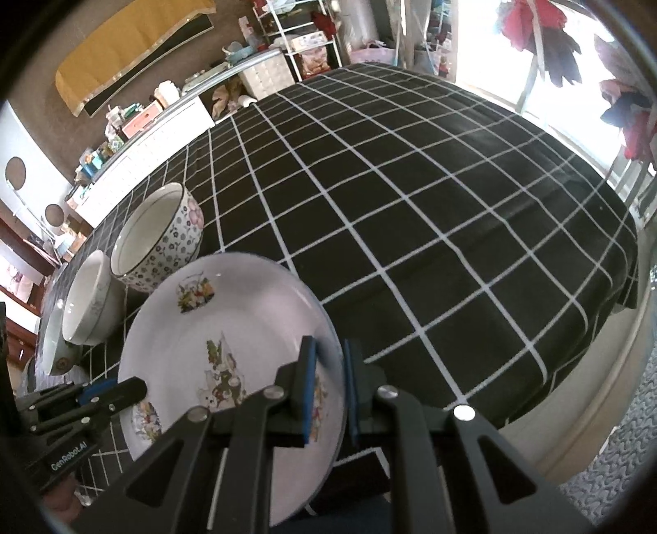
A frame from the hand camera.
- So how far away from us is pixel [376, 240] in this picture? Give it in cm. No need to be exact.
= 18
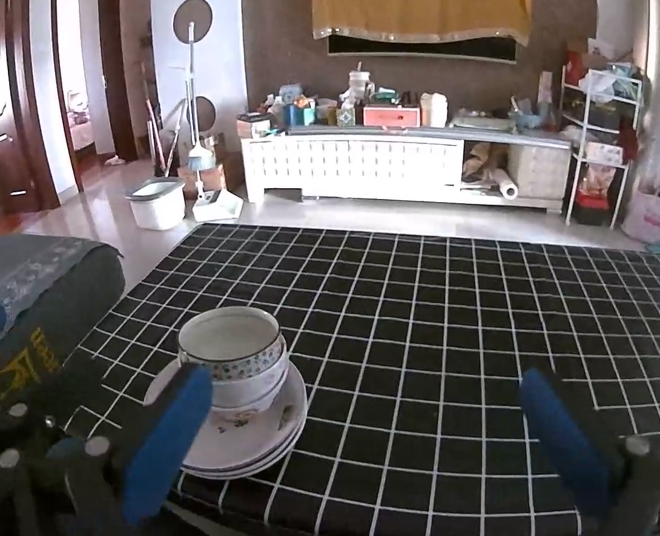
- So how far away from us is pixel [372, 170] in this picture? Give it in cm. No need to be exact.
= 180
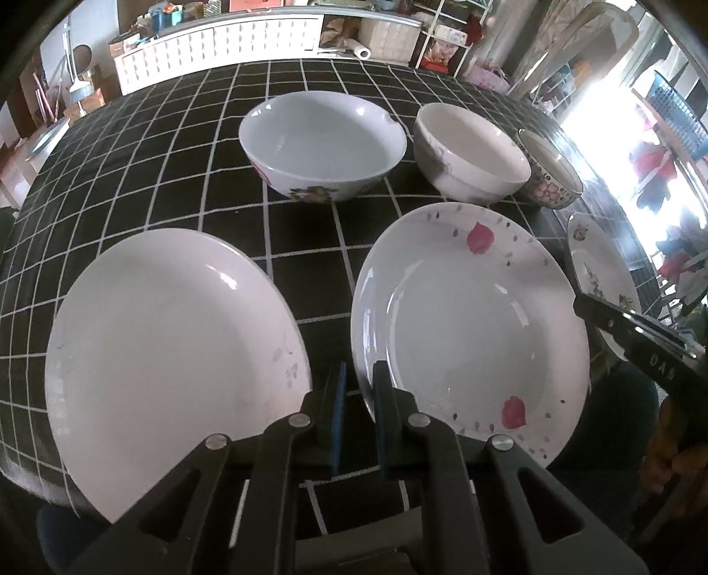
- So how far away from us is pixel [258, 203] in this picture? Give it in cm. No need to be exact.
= 19
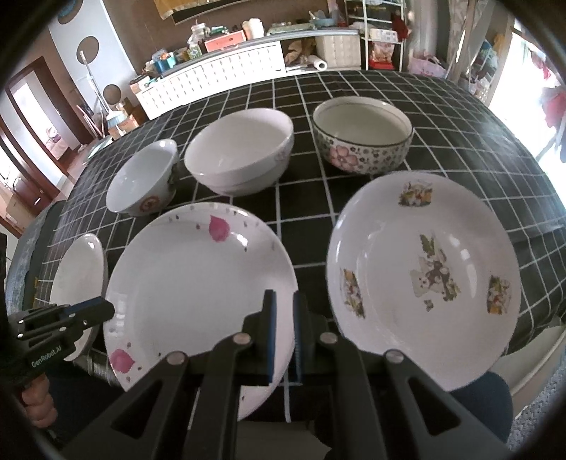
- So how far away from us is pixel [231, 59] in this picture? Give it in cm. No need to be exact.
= 107
